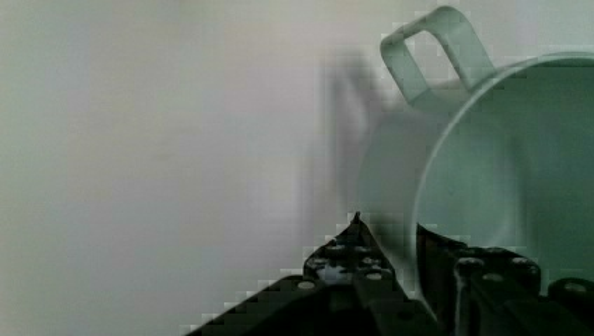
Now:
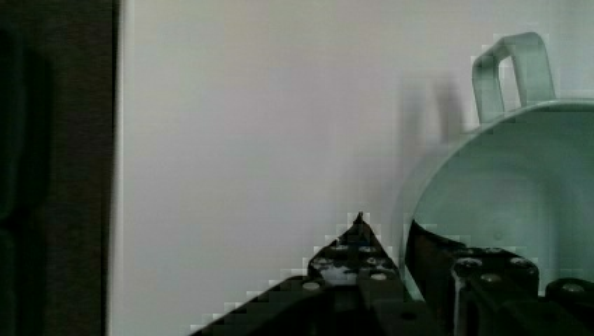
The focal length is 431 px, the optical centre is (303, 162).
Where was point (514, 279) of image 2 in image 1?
on the gripper
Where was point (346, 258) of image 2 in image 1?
on the gripper
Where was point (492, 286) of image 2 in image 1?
on the gripper
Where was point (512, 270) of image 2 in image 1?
on the gripper
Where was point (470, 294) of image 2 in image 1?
on the gripper
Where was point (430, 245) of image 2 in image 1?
on the gripper
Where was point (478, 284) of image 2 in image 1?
on the gripper
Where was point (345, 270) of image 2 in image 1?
on the gripper
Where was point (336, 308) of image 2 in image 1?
on the gripper
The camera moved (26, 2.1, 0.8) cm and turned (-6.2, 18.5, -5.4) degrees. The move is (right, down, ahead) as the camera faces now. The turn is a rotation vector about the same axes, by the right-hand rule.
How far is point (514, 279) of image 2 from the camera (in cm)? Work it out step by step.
In image 1: it moves with the camera, so can't triangulate
Estimated depth ≈ 11.5 cm
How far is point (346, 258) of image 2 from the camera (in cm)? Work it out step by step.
In image 1: it moves with the camera, so can't triangulate
Estimated depth ≈ 12.8 cm
